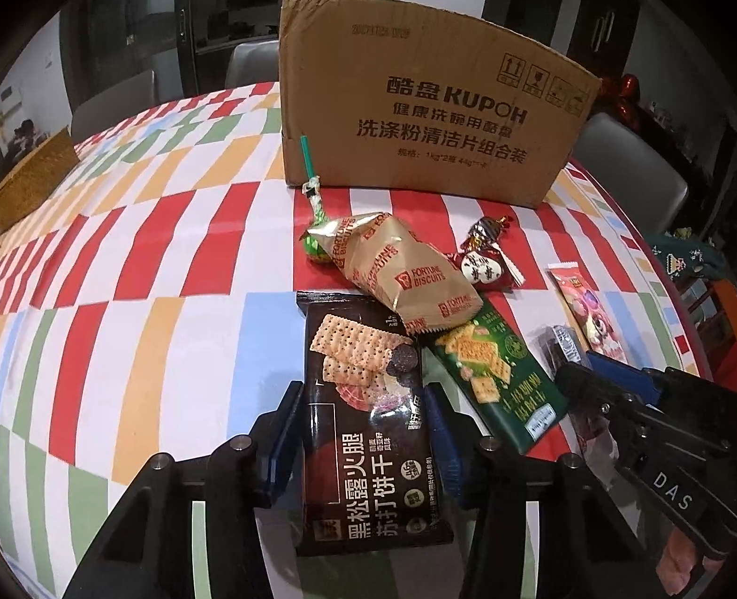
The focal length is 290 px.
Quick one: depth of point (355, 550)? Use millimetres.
approx. 75 millimetres
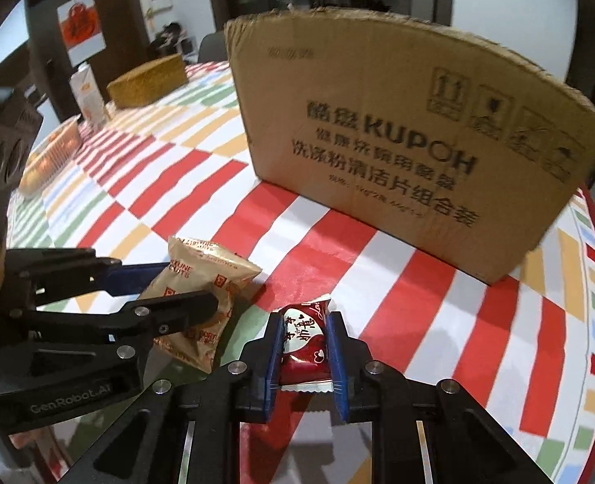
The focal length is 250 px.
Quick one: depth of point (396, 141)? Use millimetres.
approx. 125 millimetres
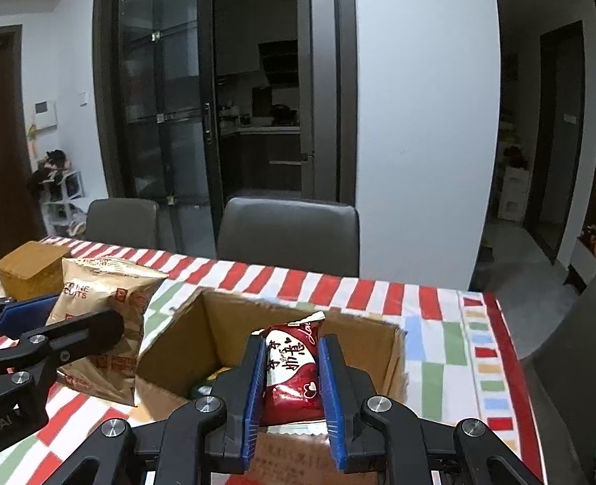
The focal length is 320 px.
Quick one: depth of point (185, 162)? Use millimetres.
approx. 1725 millimetres
